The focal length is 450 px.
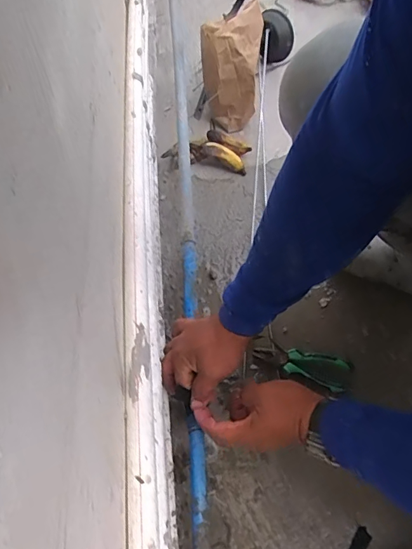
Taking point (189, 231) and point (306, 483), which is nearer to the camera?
point (306, 483)

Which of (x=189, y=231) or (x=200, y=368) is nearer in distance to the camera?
(x=200, y=368)

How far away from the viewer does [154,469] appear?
0.403m

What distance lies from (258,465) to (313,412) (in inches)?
7.93

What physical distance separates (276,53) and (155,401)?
0.994 m

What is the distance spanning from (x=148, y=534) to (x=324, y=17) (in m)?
1.451

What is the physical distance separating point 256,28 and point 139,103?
393mm

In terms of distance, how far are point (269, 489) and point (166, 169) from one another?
647 millimetres

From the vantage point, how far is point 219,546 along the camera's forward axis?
0.606 m

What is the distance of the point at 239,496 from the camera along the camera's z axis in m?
0.637

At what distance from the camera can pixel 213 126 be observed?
108.4cm

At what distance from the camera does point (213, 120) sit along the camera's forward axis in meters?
1.069

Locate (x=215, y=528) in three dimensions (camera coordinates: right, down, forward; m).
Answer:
(0.013, 0.341, 0.617)

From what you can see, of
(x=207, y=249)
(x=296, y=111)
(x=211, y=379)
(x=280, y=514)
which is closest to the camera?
(x=296, y=111)

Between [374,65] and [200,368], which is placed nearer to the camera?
[374,65]

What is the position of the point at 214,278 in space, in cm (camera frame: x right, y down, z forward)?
(1.5, 0.7, 83.0)

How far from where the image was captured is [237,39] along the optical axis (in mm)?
878

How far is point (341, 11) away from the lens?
4.473 feet

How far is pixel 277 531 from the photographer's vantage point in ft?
2.018

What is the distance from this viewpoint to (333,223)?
436mm

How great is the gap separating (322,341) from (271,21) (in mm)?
804

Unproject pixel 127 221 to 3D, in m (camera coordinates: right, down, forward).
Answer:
(-0.094, -0.064, 0.539)

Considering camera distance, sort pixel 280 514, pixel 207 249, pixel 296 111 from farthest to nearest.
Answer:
1. pixel 207 249
2. pixel 280 514
3. pixel 296 111
